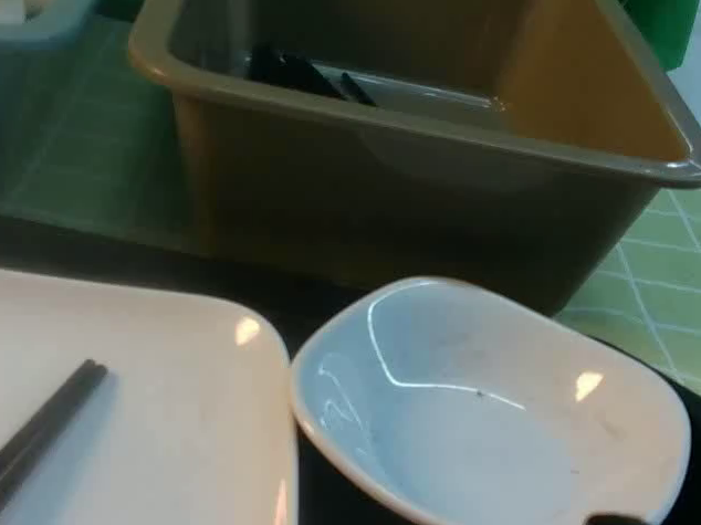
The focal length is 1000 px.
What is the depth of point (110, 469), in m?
0.309
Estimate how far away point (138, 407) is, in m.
0.332
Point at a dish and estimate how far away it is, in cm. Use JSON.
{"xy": [498, 426], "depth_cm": 36.7}
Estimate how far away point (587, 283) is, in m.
0.477
